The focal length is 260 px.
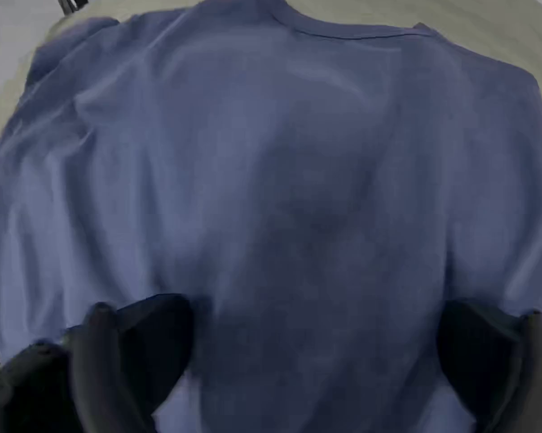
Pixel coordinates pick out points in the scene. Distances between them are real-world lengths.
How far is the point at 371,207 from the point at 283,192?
53mm

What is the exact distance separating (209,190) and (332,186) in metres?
0.075

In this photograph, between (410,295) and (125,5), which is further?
(125,5)

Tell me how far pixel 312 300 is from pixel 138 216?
0.126 metres

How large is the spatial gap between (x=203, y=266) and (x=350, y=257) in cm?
8.7

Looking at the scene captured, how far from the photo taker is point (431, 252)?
5.08 inches

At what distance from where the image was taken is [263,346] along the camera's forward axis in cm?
13.7

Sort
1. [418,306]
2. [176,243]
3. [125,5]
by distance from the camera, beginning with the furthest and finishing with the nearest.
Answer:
[125,5], [176,243], [418,306]

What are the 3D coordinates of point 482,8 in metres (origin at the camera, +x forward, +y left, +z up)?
(0.137, -0.214, 0.219)

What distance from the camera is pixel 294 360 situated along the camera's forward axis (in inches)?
5.23

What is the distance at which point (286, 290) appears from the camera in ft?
0.464

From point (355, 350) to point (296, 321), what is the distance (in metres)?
0.038

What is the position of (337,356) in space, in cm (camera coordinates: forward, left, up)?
(12.9, -3.4, -8.1)

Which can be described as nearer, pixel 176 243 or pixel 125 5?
pixel 176 243

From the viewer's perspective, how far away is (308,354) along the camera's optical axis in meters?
0.132

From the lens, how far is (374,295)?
13.3cm

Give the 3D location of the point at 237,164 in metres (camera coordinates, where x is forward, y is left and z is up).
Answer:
(0.155, 0.021, 0.032)

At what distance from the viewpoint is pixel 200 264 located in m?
0.151

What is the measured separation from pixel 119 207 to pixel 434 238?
8.41 inches

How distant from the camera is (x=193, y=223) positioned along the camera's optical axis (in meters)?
0.155

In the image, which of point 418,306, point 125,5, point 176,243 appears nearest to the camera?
point 418,306

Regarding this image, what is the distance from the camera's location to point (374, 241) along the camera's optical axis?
0.139 meters
